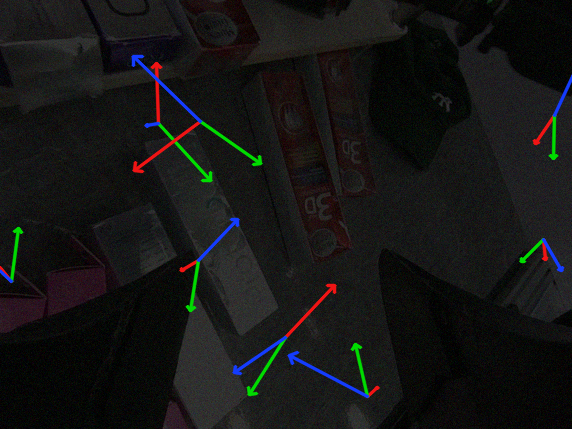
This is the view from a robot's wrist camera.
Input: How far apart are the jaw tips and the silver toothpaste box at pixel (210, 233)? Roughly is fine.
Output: Estimated at 15cm.
